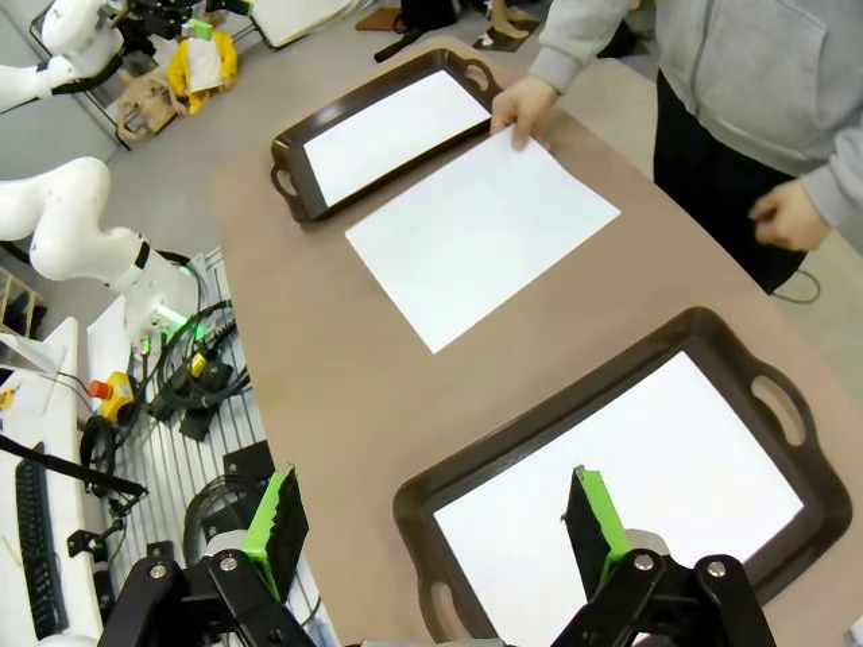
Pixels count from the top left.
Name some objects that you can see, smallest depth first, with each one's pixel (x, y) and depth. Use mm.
brown serving tray: [825, 515]; 338 mm
brown serving tray: [293, 175]; 802 mm
red emergency stop button: [101, 390]; 805 mm

